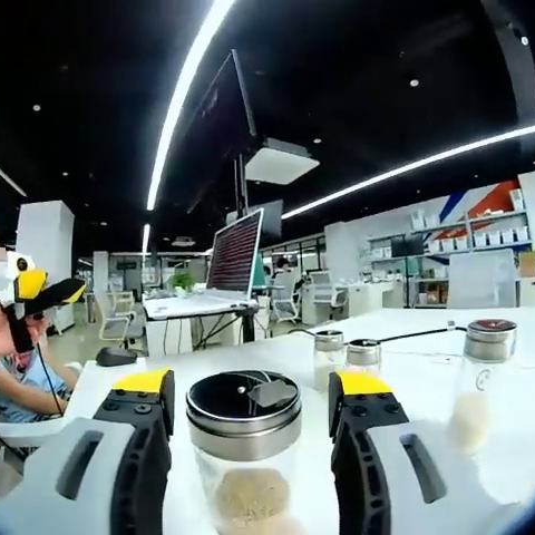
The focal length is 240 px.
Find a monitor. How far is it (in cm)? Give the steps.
Position in the image: (236, 242)
Endpoints: (228, 292), (240, 218)
Apparent span = √((240 − 228)² + (292 − 218)²) = 75 px
Real span ≈ 23.3 cm
Depth = focal length × real span ÷ apparent span = 240 × 23.3 ÷ 75 = 74.6 cm
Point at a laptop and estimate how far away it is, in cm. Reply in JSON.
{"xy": [229, 281], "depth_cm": 70.1}
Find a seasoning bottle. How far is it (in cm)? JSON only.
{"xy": [328, 361], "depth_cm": 31.2}
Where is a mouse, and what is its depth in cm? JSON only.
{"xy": [110, 356], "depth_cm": 42.2}
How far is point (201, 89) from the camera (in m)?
2.020
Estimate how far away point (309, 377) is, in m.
0.374
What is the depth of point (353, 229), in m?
5.291
